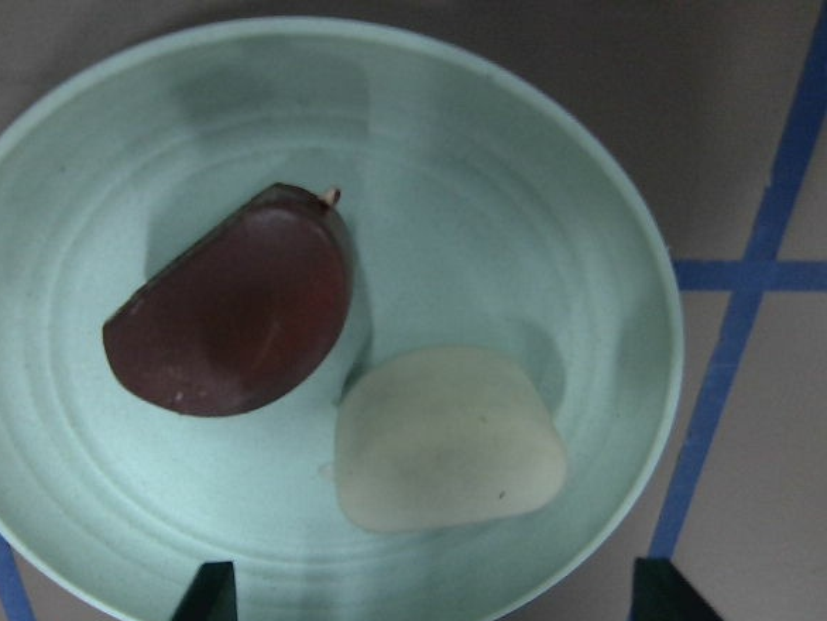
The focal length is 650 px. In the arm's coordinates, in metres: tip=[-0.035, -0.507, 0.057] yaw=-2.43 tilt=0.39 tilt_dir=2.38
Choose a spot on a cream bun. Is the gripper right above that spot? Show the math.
Cream bun: pixel (446, 441)
Going straight down, the gripper lands at: (422, 526)
Error right in the picture ≈ 0.006 m
Error up in the picture ≈ 0.027 m
Picture right, in the arm's axes = (cos(yaw), sin(yaw)) = (cos(-2.43), sin(-2.43)) = (-0.757, -0.653)
Picture up, in the arm's axes = (-sin(yaw), cos(yaw)) = (0.653, -0.757)
Move = error right * picture right + error up * picture up = 0.006 * (-0.757, -0.653) + 0.027 * (0.653, -0.757) = (0.013, -0.024) m
Target = tip + move = (-0.035, -0.507) + (0.013, -0.024) = (-0.022, -0.531) m
Length of the move = sqrt(0.013^2 + (-0.024)^2) = 0.027 m
Lined up (within 0.02 m)? 0.027 >= 0.02, so no
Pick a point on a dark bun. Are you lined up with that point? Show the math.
Dark bun: pixel (234, 326)
Going straight down, the gripper lands at: (422, 526)
Error right in the picture ≈ -0.043 m
Error up in the picture ≈ 0.061 m
Picture right, in the arm's axes = (cos(yaw), sin(yaw)) = (cos(-2.43), sin(-2.43)) = (-0.757, -0.653)
Picture up, in the arm's axes = (-sin(yaw), cos(yaw)) = (0.653, -0.757)
Move = error right * picture right + error up * picture up = -0.043 * (-0.757, -0.653) + 0.061 * (0.653, -0.757) = (0.072, -0.018) m
Target = tip + move = (-0.035, -0.507) + (0.072, -0.018) = (0.037, -0.525) m
Length of the move = sqrt(0.072^2 + (-0.018)^2) = 0.074 m
Lined up (within 0.02 m)? 0.074 >= 0.02, so no
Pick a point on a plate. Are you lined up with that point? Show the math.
Plate: pixel (489, 182)
Going straight down, the gripper lands at: (422, 526)
Error right in the picture ≈ 0.019 m
Error up in the picture ≈ 0.083 m
Picture right, in the arm's axes = (cos(yaw), sin(yaw)) = (cos(-2.43), sin(-2.43)) = (-0.757, -0.653)
Picture up, in the arm's axes = (-sin(yaw), cos(yaw)) = (0.653, -0.757)
Move = error right * picture right + error up * picture up = 0.019 * (-0.757, -0.653) + 0.083 * (0.653, -0.757) = (0.040, -0.075) m
Target = tip + move = (-0.035, -0.507) + (0.040, -0.075) = (0.005, -0.582) m
Length of the move = sqrt(0.040^2 + (-0.075)^2) = 0.085 m
Lined up (within 0.02 m)? 0.085 >= 0.02, so no
